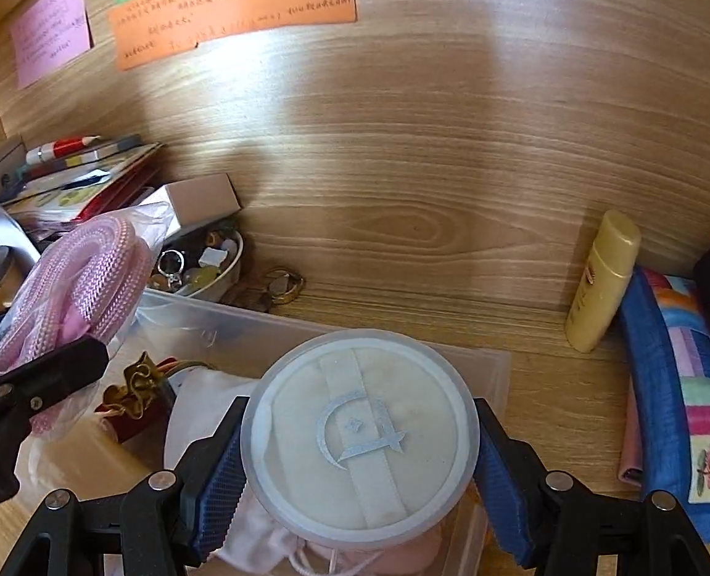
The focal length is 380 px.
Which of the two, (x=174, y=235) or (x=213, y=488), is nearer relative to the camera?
(x=213, y=488)

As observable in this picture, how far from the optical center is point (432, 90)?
8.36 inches

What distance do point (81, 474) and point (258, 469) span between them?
13.5 centimetres

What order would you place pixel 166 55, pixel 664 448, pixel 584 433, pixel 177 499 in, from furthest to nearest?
pixel 166 55
pixel 584 433
pixel 664 448
pixel 177 499

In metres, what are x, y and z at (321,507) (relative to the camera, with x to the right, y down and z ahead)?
(-0.008, 0.053, 0.080)

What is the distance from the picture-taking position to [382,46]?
201mm

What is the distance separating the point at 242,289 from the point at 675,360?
0.32 metres

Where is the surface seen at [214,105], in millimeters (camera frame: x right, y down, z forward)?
(-106, -141, 253)

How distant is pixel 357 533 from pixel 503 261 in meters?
0.24

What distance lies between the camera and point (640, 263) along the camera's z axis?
0.23m

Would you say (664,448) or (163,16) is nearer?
(664,448)

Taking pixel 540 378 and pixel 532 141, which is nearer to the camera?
pixel 532 141

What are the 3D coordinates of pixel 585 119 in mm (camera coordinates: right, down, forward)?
(143, -109, 190)

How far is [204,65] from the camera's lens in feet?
0.76

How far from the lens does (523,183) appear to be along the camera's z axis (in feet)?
0.76

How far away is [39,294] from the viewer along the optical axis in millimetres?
134

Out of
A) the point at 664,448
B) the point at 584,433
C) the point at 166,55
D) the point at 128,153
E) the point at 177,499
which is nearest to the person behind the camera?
the point at 177,499

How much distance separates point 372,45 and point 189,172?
18.7cm

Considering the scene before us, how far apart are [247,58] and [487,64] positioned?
6.24 inches

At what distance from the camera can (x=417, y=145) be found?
0.784 ft

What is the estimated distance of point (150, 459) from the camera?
0.20 meters

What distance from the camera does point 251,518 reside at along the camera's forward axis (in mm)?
127
